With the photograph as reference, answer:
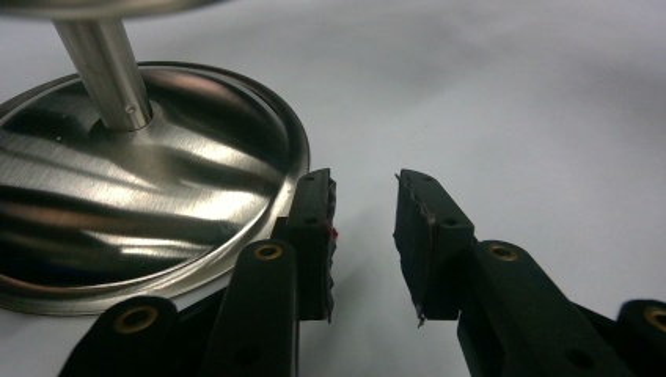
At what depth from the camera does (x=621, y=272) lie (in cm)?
14.2

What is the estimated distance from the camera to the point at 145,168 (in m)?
0.141

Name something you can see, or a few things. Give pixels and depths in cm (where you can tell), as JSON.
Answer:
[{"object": "white table", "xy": [509, 102], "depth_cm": 22.1}, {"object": "post", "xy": [101, 74]}]

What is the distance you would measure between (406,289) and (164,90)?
0.482 feet

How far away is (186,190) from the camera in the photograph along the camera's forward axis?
0.138 meters

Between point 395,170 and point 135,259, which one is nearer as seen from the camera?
point 135,259

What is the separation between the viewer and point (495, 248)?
7.0 centimetres

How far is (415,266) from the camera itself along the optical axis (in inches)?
3.28

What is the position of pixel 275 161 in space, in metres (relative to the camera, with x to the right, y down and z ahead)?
(-0.026, -0.012, 0.152)

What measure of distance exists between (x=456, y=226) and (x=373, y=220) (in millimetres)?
75

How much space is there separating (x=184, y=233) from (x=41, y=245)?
47 mm

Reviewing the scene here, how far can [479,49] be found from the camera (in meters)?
0.268

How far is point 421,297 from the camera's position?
0.079 m

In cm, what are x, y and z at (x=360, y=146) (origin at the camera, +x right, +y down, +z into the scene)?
(1.4, -2.2, 17.6)

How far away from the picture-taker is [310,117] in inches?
7.35

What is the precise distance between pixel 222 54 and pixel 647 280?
25.0cm

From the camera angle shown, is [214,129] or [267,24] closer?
[214,129]
